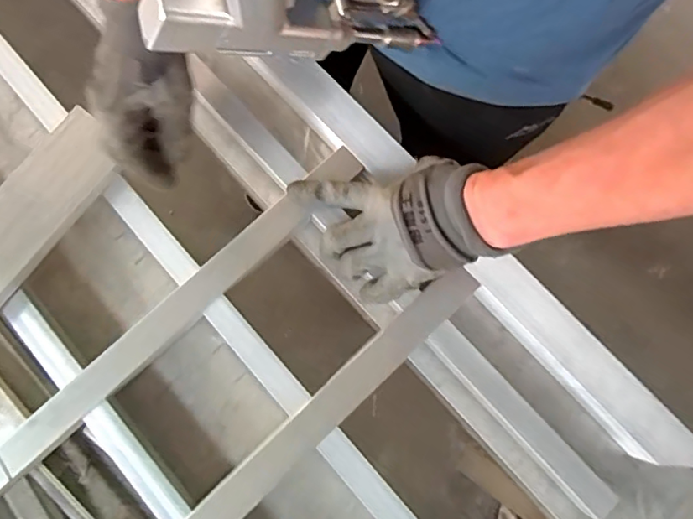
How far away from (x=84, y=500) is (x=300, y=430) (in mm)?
851

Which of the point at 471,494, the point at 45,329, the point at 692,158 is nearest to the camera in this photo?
the point at 692,158

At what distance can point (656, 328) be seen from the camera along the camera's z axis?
1335mm

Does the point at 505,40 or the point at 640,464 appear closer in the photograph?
the point at 505,40

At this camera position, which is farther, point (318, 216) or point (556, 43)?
point (318, 216)

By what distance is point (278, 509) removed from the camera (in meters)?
0.514

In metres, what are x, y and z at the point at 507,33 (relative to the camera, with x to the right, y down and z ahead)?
(0.122, -0.175, 0.425)

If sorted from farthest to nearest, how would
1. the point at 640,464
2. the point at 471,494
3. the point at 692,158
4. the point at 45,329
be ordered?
1. the point at 471,494
2. the point at 640,464
3. the point at 45,329
4. the point at 692,158

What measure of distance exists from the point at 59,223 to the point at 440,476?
40.15 inches

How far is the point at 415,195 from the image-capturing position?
18.41 inches

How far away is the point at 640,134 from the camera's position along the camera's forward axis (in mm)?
332

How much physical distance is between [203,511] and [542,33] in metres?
0.467

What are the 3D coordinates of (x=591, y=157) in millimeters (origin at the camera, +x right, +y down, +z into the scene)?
(148, -65, 357)

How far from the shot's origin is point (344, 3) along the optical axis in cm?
36.2

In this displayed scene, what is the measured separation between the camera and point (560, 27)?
1.365ft

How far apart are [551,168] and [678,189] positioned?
7.7 cm

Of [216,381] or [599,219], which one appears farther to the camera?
[216,381]

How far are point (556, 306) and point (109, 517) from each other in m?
1.005

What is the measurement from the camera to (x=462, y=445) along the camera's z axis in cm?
120.2

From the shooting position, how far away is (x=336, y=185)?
49.3 cm

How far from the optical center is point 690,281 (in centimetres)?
136.4

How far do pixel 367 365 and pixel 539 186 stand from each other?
21.6 cm

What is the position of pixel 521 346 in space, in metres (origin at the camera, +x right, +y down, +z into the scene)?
(0.162, 0.079, 0.560)
